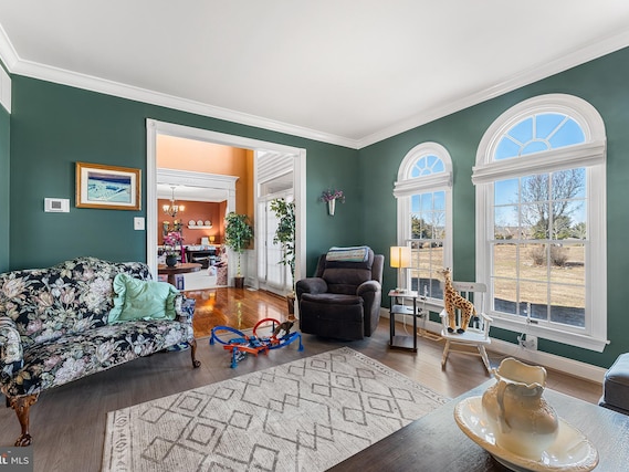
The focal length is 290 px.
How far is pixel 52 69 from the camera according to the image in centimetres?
273

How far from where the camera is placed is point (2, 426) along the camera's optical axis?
1.84 m

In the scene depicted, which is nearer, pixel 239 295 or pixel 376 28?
pixel 376 28

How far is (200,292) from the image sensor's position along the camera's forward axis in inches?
244

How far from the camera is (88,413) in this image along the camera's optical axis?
1.95 metres

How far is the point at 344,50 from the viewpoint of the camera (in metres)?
2.51

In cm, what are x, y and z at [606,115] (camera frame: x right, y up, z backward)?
(245, 101, -248)

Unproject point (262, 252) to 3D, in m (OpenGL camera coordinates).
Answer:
(-1.19, -0.37, -6.61)

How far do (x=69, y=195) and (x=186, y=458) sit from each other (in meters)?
2.68

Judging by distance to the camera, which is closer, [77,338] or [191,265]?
[77,338]

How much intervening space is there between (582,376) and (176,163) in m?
7.23

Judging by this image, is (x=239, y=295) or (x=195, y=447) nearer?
(x=195, y=447)

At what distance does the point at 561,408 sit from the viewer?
1.20 m

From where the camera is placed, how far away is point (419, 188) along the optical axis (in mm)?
3908

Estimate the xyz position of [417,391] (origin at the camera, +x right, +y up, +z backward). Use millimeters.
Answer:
(787, -1194, -2246)

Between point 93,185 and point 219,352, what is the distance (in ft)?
7.00

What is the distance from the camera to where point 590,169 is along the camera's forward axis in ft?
8.53

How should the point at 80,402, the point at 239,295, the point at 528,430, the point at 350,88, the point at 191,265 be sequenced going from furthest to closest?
the point at 239,295 > the point at 191,265 > the point at 350,88 > the point at 80,402 > the point at 528,430

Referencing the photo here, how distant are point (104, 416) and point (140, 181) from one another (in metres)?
2.23

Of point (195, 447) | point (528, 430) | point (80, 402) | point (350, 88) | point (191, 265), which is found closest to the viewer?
point (528, 430)

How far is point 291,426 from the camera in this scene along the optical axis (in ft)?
5.99

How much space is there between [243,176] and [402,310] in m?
5.40

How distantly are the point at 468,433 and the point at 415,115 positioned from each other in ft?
12.5
